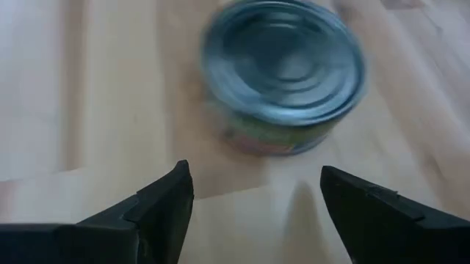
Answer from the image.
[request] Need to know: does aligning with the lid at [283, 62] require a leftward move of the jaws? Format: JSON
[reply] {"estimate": false}
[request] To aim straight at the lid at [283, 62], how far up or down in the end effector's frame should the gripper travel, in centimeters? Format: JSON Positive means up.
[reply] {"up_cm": 4.7}
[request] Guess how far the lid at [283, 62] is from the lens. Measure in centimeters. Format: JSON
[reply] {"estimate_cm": 11.3}
